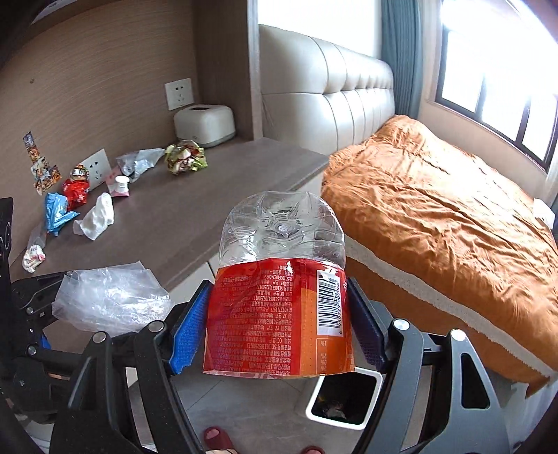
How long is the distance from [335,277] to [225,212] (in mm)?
241

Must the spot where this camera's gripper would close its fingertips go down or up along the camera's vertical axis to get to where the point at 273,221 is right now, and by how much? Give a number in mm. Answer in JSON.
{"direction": "up", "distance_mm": 41}

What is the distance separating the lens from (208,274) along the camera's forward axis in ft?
0.95

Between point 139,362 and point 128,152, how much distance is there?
0.59 metres

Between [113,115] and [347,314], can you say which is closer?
[347,314]

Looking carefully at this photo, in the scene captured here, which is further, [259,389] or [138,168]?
[259,389]

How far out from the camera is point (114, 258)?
0.806 ft

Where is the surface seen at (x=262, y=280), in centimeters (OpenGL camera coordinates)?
(-0.7, -2.3, -9.4)

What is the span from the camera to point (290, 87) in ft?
1.98

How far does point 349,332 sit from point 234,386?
0.92 meters

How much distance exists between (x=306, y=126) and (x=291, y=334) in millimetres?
751

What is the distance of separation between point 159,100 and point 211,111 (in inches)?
7.07

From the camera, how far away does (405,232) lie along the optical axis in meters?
0.65

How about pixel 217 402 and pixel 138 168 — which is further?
pixel 217 402

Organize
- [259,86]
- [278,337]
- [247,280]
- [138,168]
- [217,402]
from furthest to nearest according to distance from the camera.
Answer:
1. [217,402]
2. [259,86]
3. [138,168]
4. [247,280]
5. [278,337]

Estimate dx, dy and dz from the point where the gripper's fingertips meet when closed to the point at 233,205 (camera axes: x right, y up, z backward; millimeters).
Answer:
(-69, 72, -194)

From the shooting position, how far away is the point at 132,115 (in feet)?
1.33

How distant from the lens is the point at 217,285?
0.343ft

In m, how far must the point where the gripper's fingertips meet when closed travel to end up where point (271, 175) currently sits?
0.29

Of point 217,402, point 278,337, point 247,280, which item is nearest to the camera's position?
point 278,337

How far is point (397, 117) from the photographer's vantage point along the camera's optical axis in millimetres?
1442

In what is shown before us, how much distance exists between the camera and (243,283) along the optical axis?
9.8 cm

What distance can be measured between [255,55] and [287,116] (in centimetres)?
29.9

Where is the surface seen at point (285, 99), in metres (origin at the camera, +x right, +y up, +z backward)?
(0.025, 0.433, -0.619)

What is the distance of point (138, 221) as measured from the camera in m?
0.30

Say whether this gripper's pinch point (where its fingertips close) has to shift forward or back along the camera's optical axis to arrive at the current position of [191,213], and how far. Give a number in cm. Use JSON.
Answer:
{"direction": "forward", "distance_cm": 18.3}

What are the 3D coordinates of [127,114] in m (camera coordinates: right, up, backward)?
(-0.390, 0.298, -0.394)
